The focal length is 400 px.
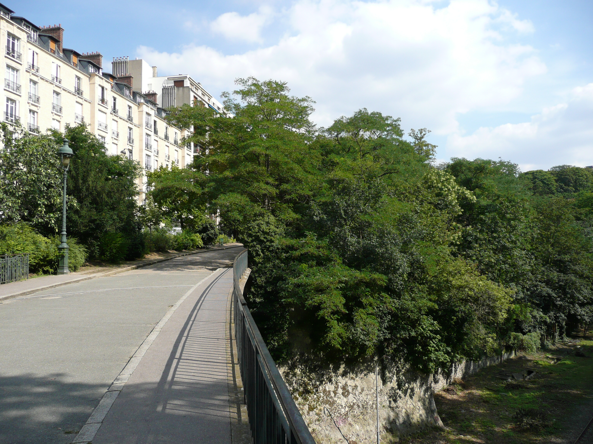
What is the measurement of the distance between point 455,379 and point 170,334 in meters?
22.0

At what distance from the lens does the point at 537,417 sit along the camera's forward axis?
793 inches

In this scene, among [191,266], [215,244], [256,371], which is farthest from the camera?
[215,244]

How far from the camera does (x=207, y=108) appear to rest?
29.7 meters

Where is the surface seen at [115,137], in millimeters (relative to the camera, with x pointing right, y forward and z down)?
(-19716, 43875, -9191)

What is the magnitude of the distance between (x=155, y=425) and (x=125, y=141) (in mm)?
46921

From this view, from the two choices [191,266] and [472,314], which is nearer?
[472,314]

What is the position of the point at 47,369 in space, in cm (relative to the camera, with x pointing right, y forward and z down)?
(-363, 587, 215)

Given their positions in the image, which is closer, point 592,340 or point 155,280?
point 155,280

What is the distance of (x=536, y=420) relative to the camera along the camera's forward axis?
65.3 ft

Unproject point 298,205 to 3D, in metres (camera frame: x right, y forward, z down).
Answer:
(0.14, 24.89, -1.02)

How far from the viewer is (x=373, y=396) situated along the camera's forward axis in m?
18.6

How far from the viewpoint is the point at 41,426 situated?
4.16m

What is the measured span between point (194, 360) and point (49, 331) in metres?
3.76

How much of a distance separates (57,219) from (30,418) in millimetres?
19478

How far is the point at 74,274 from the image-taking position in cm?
1845

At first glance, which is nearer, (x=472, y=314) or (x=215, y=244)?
(x=472, y=314)

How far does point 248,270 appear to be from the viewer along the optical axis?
58.6 ft

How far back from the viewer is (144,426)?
4.11m

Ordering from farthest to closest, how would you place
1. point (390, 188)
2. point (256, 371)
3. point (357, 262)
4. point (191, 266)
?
point (191, 266)
point (390, 188)
point (357, 262)
point (256, 371)

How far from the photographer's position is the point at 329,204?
19.1 meters

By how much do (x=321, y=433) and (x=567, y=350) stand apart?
24.1m

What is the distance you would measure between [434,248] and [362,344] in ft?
18.4
